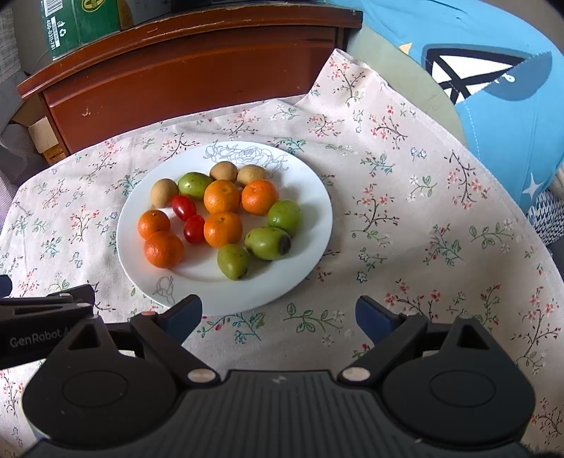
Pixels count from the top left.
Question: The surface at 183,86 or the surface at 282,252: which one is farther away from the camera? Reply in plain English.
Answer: The surface at 183,86 sits farther back.

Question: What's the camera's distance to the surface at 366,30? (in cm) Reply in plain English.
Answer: The depth is 25.6 centimeters.

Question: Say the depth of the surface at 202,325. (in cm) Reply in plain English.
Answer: Its depth is about 18.1 centimeters.

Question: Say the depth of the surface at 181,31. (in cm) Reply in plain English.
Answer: About 22.1 centimeters.

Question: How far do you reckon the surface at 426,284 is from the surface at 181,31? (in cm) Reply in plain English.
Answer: Somewhere around 37.1 centimeters.

